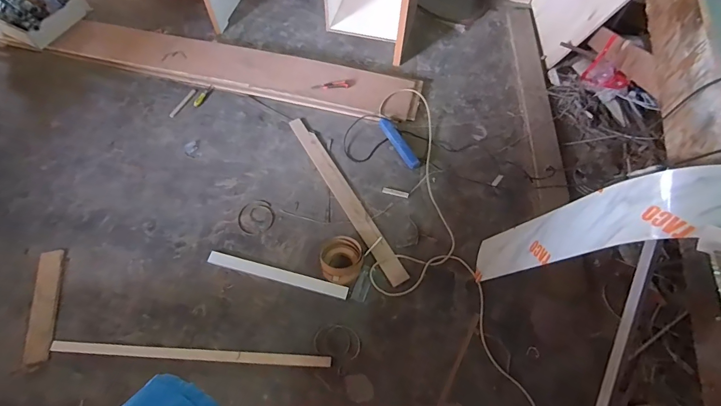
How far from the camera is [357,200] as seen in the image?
5.687ft

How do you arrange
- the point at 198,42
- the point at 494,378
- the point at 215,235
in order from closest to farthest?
the point at 494,378
the point at 215,235
the point at 198,42

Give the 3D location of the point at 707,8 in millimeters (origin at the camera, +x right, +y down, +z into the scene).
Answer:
(1028, -578, 1135)

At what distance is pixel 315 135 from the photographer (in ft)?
6.38

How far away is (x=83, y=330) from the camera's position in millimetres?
1514

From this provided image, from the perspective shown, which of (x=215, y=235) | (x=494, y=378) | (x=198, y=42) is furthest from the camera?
(x=198, y=42)

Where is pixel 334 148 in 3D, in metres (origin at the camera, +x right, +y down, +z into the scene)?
(-0.138, -0.280, 1.897)

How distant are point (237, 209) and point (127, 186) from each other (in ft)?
1.96

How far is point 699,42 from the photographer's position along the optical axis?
1.14m

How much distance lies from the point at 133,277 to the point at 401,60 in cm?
181.7

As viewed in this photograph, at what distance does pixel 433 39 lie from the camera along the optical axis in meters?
2.31

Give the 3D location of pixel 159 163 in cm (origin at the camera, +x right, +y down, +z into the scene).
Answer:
(-104.2, -20.5, 188.2)

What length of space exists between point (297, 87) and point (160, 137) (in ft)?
2.53

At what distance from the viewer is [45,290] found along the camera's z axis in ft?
5.14

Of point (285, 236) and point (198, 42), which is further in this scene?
point (198, 42)

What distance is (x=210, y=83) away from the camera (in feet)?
6.88

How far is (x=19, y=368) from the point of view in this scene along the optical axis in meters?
1.41

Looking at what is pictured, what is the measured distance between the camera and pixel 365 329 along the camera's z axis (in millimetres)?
1475

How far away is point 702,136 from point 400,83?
4.368 feet

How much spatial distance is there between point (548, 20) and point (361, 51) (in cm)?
124.1

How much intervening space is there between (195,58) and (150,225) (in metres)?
1.09

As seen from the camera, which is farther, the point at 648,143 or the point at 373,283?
the point at 648,143
